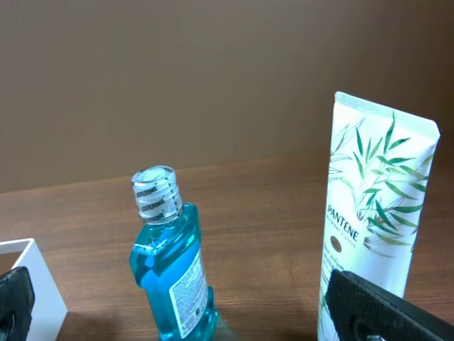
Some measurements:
Relative to the jaws, the side-to-side position of the white Pantene tube at <384, 142> is 9 cm right.
In the wrist camera image, pointing straight at the white Pantene tube at <384, 142> requires the gripper to move up.
The gap from the gripper tips to the blue mouthwash bottle at <166, 262> is around 12 cm.
Measured sideways from the fingers, the position of the white ribbed cap at <154, 180> is 2 cm left.
For the fingertips to be even with the white Pantene tube at <384, 142>, the arm must advance 7 cm.
To be level with the white ribbed cap at <154, 180>, the gripper must still advance 11 cm.
